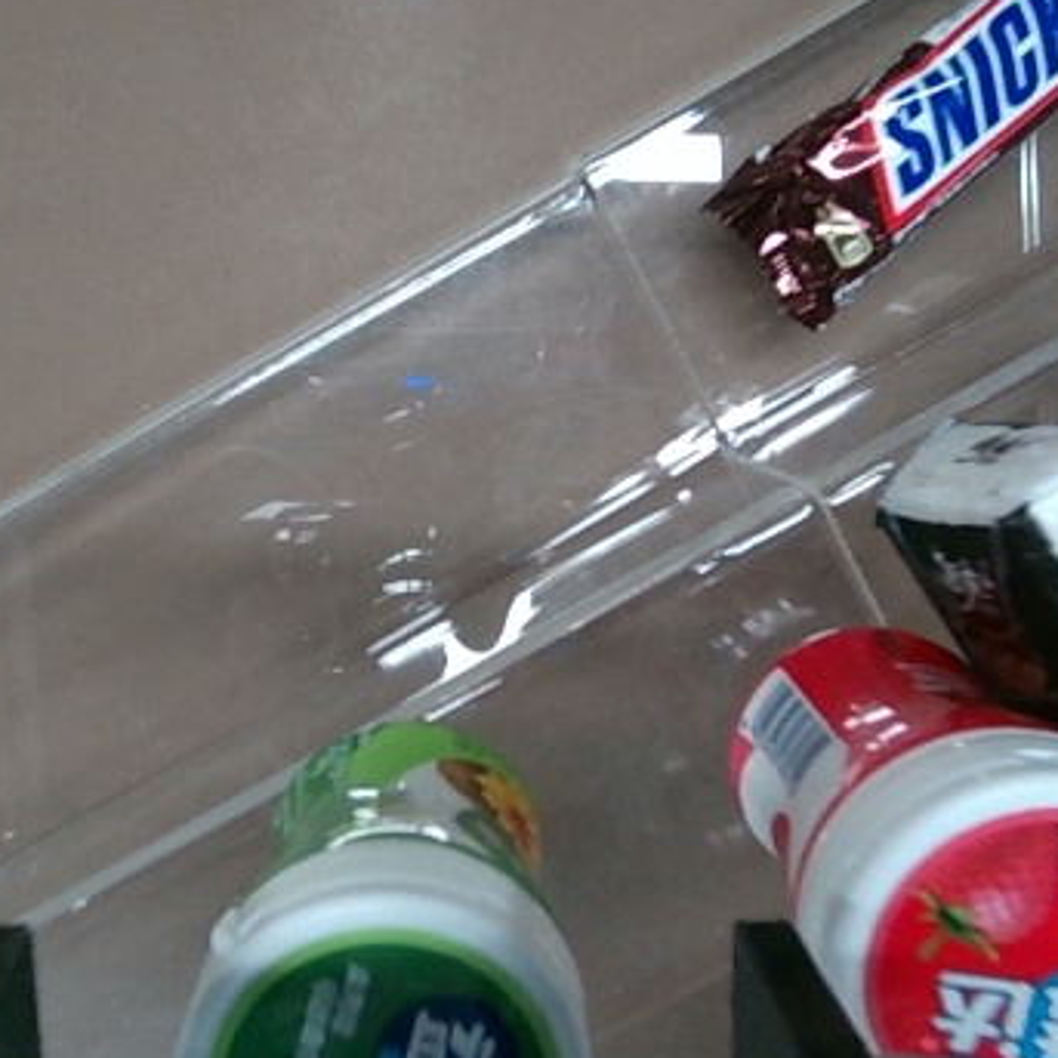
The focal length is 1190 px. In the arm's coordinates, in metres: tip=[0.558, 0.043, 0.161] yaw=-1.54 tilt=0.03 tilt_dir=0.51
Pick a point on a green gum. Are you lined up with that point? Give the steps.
Green gum: pixel (387, 1031)
Going straight down, the gripper lands at: (395, 934)
Error right in the picture ≈ -0.001 m
Error up in the picture ≈ -0.011 m
Picture right, in the arm's axes = (cos(yaw), sin(yaw)) = (cos(-1.54), sin(-1.54)) = (0.031, -1.000)
Picture up, in the arm's axes = (-sin(yaw), cos(yaw)) = (1.000, 0.031)
Move = error right × picture right + error up × picture up = -0.001 × (0.031, -1.000) + (-0.011) × (1.000, 0.031) = (-0.011, 0.001) m
New position = tip + move = (0.558, 0.043) + (-0.011, 0.001) = (0.547, 0.044) m
Distance to move = √((-0.011)² + 0.001²) = 0.011 m
Lined up (within 0.02 m)? 0.011 < 0.02, so yes
